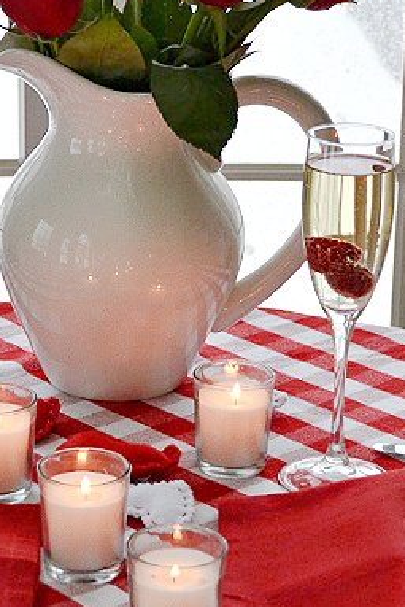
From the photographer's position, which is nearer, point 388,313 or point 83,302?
point 83,302

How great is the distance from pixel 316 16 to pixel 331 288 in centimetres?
128

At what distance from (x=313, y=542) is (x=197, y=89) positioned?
365 millimetres

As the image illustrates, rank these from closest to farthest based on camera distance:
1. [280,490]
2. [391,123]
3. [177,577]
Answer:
[177,577]
[280,490]
[391,123]

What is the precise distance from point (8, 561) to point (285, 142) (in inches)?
58.5

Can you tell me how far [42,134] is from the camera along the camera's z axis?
2370 mm

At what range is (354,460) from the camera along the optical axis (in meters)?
1.24

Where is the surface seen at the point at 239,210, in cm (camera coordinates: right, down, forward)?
(3, -8, 136)

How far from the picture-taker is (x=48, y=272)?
1.28m

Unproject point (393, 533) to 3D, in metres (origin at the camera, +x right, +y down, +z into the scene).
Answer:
(0.12, 0.15, 1.05)

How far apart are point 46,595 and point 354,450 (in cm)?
32

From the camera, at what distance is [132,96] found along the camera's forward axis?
49.9 inches

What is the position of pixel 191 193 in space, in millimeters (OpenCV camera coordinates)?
(-9, -88, 1297)

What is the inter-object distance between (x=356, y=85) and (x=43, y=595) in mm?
1523

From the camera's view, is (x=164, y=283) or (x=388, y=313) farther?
(x=388, y=313)

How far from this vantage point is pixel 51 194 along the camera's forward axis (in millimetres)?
1287

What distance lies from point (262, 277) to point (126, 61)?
23 cm

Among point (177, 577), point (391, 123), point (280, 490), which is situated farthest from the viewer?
point (391, 123)

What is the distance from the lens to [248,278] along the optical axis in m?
1.40

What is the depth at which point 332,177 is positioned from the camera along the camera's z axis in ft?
3.84

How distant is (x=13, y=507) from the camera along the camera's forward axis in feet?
3.72

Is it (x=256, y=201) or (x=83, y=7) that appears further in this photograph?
(x=256, y=201)

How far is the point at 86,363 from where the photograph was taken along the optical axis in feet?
4.36
